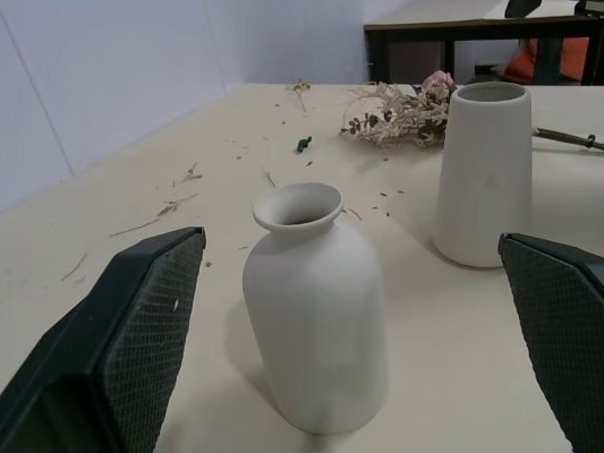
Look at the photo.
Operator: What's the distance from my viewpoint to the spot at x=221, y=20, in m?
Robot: 0.835 meters
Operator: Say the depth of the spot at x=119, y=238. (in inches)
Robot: 19.1 inches
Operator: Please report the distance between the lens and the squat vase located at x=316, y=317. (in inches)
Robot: 8.3 inches
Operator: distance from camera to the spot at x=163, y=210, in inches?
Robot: 20.8 inches
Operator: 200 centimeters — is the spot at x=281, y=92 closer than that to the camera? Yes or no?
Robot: Yes
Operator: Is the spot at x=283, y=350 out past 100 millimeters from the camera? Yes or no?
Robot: Yes
